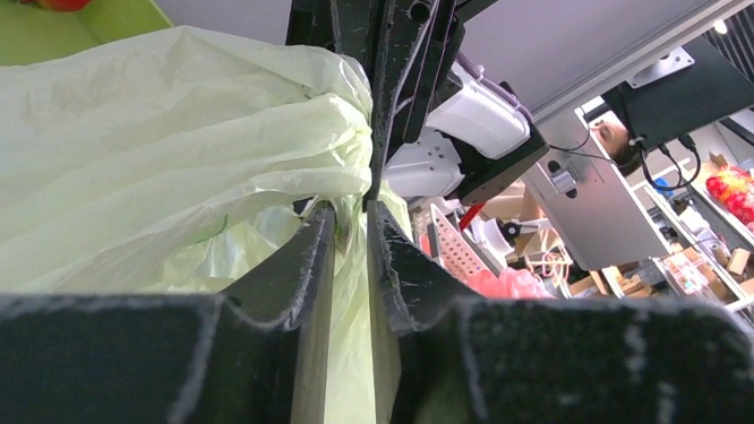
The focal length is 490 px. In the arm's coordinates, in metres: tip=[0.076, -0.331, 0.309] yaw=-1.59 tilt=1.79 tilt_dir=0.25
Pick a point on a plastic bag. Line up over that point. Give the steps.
Plastic bag: pixel (100, 164)
Spot straight below the gripper: (348, 217)
Offset right in the picture: about -0.059 m
Offset up in the picture: about 0.028 m
Picture right, in the arm's axes = (cos(yaw), sin(yaw)) = (cos(-1.59), sin(-1.59)) = (-0.019, -1.000)
Picture up, in the arm's axes = (-sin(yaw), cos(yaw)) = (1.000, -0.019)
Move = offset right * picture right + offset up * picture up = -0.059 * (-0.019, -1.000) + 0.028 * (1.000, -0.019) = (0.029, 0.058) m
New position = tip + move = (0.076, -0.331) + (0.029, 0.058) = (0.105, -0.273) m
Length of the move = sqrt(0.029^2 + 0.058^2) = 0.065 m
Lined up before the move (within 0.02 m)? 0.065 >= 0.02, so no
